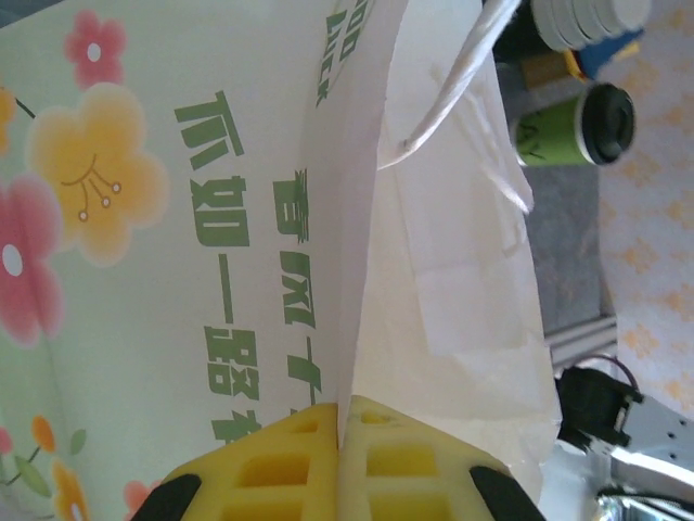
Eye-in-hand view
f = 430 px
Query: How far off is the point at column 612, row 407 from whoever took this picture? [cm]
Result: 42.9cm
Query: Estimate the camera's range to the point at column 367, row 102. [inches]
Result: 2.7in
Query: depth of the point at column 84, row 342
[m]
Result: 0.141m
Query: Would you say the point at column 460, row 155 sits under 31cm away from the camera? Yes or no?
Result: yes
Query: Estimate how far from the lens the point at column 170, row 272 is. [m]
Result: 0.123m
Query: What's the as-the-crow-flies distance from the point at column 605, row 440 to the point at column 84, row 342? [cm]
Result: 46.8cm
